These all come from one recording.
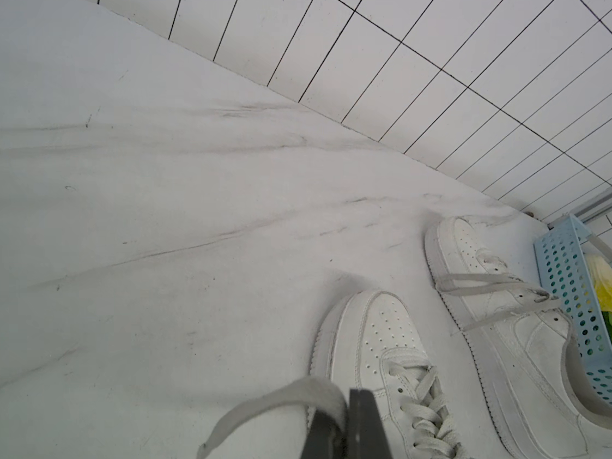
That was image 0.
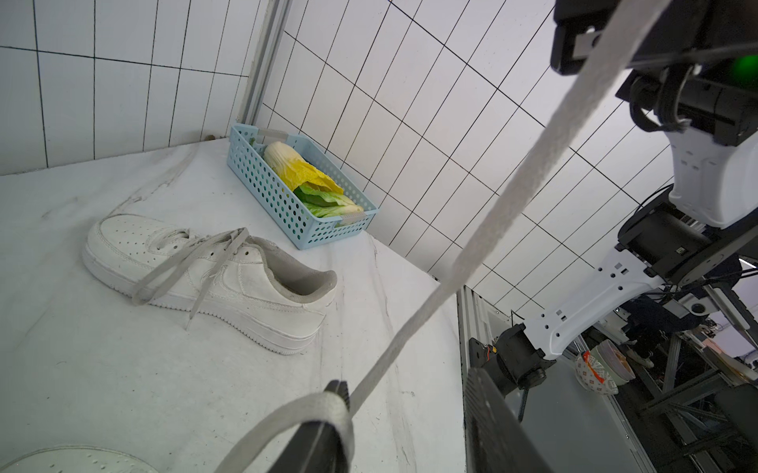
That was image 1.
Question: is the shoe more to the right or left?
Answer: Left

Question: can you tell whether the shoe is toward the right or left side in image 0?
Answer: Right

